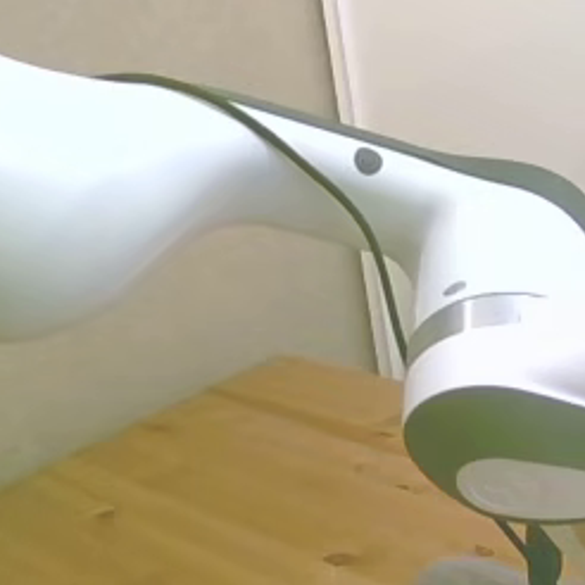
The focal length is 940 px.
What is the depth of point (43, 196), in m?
0.324
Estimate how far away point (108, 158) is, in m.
0.343
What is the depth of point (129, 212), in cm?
34.8
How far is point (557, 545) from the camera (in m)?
0.590
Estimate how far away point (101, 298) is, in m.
0.359
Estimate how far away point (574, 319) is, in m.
0.389
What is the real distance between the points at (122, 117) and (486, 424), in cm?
18.8
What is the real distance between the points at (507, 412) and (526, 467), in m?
0.027
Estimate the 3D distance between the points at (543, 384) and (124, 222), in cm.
17.6
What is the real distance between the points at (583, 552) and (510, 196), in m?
0.227
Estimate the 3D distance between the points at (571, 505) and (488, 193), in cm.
15.2
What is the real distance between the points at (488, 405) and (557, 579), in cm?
31.0
